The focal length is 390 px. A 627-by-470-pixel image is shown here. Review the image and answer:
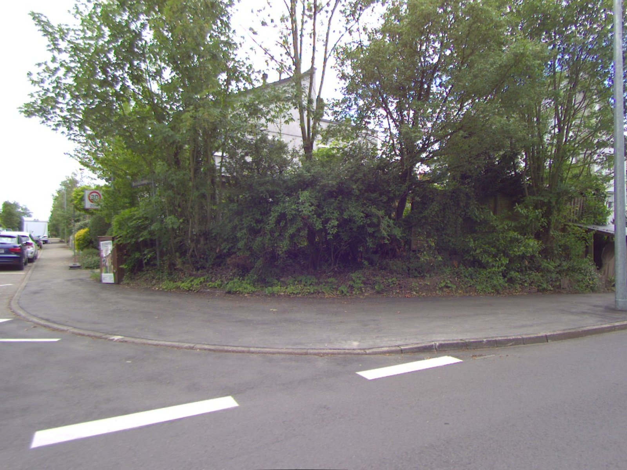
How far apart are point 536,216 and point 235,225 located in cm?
878

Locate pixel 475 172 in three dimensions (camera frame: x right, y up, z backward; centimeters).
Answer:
(489, 182, -1178)

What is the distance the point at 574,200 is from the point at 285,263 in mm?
11852

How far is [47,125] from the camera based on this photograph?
30.0 ft

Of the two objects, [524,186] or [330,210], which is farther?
[524,186]

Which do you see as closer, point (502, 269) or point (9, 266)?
point (502, 269)

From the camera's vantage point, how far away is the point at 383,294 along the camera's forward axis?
9348 millimetres

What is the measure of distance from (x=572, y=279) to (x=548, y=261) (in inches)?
46.9

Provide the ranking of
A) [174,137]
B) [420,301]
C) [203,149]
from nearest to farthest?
[174,137]
[420,301]
[203,149]

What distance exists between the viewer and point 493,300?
29.7ft

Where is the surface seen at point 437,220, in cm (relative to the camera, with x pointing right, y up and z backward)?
(374, 42, -1176)

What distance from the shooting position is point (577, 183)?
529 inches

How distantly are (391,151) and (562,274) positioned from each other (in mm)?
6723

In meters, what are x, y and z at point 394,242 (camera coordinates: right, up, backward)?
(2.25, -0.19, -10.84)

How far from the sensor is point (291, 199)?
29.9 ft

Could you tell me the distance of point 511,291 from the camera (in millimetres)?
10799

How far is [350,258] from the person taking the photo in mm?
10793

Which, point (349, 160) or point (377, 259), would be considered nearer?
point (349, 160)

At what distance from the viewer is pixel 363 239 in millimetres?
10312

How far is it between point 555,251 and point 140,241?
12744mm

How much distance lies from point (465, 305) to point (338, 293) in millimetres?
2808

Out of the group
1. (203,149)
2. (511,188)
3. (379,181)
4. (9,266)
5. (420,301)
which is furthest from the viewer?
(9,266)

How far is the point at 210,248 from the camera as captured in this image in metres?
10.7
